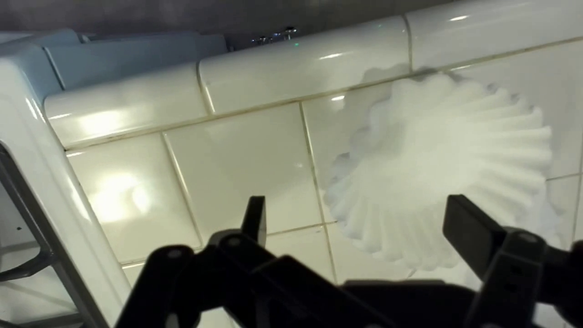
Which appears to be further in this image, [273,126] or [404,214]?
[404,214]

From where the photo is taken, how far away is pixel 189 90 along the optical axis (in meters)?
0.252

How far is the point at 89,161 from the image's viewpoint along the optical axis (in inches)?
10.65

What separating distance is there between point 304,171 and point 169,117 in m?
0.115

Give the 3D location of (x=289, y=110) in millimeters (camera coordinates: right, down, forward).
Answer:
(-3, -43, 259)

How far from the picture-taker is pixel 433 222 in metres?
0.287

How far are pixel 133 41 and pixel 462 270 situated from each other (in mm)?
429

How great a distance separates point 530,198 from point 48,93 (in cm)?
39.2

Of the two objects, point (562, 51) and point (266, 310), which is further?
point (562, 51)

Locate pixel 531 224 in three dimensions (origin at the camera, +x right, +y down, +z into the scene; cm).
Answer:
(20.1, 5.0, 28.3)

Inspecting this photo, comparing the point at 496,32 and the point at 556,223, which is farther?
the point at 556,223

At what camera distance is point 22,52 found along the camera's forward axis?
0.805 ft

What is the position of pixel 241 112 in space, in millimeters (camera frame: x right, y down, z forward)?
(-41, -41, 260)

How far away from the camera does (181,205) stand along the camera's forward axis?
28.7 centimetres

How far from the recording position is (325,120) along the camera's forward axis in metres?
0.263

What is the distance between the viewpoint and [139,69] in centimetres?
39.2

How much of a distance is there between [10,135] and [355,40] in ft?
0.898

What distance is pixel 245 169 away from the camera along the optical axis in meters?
0.276

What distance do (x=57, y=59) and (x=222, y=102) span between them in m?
0.144

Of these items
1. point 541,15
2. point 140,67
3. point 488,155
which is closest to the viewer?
point 541,15

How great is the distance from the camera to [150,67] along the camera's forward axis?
42.0cm

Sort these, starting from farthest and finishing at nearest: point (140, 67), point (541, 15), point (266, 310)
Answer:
point (140, 67)
point (541, 15)
point (266, 310)

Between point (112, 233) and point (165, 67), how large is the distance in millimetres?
154
